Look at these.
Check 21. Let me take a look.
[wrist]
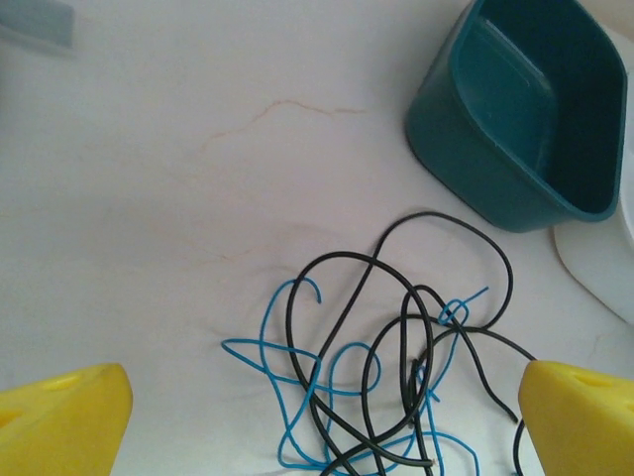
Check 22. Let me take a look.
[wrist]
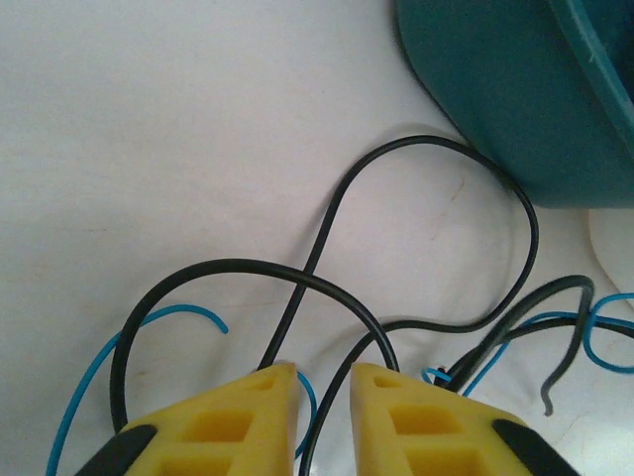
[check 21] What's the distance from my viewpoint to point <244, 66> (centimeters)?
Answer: 25.0 centimetres
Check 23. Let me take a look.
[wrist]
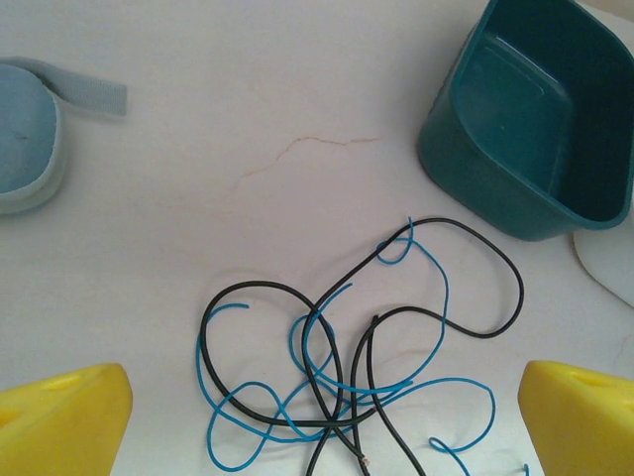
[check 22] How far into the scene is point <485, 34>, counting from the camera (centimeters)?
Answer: 11.7 centimetres
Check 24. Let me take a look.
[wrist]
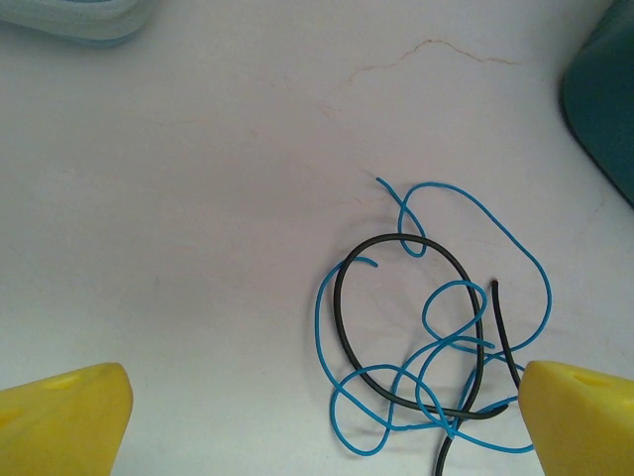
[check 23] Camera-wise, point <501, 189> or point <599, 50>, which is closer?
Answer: point <501, 189>
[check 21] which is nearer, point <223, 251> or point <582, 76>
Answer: point <223, 251>
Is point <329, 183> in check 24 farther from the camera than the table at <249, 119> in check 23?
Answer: no
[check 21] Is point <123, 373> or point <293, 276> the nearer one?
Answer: point <123, 373>
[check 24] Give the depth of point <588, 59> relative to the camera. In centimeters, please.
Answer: 23.4 centimetres
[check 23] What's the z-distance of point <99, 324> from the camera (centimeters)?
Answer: 20.3 centimetres
